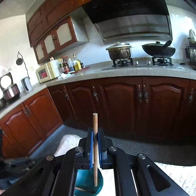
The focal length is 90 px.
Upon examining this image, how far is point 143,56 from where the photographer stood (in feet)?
3.139

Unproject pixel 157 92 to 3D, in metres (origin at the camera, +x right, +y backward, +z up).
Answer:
(0.438, -0.578, 0.053)

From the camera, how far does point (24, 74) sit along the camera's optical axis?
1249 millimetres

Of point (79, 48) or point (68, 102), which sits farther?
point (79, 48)

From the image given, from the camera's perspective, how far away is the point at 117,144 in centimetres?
95.0

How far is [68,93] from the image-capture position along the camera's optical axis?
102.4 cm

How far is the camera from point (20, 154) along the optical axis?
0.741 meters

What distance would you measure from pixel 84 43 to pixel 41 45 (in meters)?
0.800

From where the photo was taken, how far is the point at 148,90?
610 millimetres

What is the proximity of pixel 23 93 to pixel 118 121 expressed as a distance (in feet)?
4.382

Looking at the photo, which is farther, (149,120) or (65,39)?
(65,39)

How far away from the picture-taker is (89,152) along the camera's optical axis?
7.1 centimetres

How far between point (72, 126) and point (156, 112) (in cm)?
116.4

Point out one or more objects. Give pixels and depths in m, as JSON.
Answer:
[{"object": "pale countertop", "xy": [101, 72], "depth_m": 0.710}, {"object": "pot", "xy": [120, 51], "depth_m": 0.726}, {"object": "black wok", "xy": [158, 50], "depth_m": 0.551}, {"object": "teal cup", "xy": [99, 182], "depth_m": 0.178}]

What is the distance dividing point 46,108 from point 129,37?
56.60 inches

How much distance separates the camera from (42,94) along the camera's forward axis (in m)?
1.111

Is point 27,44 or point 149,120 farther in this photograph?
point 27,44

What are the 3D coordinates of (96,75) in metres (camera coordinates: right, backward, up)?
(-0.013, -0.742, 0.186)
